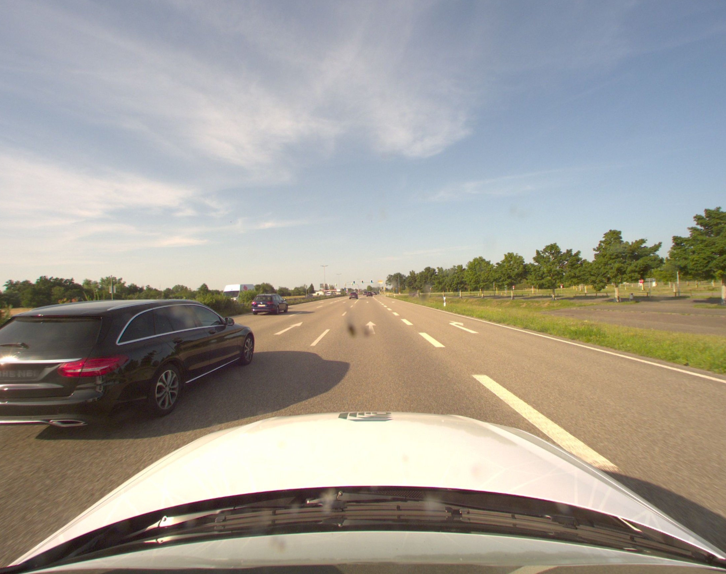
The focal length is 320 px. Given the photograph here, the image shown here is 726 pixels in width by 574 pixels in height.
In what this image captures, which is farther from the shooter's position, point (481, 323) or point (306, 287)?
point (306, 287)

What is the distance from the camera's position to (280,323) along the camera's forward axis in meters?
15.9

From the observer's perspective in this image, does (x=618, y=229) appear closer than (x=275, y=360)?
No

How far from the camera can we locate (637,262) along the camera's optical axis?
34133mm

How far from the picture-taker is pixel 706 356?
653cm

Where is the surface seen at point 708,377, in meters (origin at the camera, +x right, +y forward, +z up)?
(5.78, 5.46, -1.50)

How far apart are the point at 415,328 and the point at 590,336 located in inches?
225

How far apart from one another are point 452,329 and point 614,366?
616cm

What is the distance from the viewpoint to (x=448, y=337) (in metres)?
10.5

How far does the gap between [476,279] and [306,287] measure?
32750mm

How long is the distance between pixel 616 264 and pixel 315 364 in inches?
1580

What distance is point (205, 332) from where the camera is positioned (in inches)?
205

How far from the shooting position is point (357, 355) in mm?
7699

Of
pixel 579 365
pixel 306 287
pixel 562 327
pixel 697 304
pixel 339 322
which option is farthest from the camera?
pixel 306 287

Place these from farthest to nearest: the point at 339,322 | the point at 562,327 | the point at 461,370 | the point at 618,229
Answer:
the point at 618,229 → the point at 339,322 → the point at 562,327 → the point at 461,370

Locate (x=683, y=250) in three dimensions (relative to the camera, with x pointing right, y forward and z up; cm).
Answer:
(2878, 2938, 322)

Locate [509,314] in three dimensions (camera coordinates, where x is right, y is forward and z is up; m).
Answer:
(7.85, 17.41, -1.50)

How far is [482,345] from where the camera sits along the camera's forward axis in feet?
28.8

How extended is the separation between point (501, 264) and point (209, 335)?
57.2 m

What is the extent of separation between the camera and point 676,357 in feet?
22.2

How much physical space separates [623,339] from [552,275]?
4165cm

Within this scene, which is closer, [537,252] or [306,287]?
[537,252]

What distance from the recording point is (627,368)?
6130 millimetres
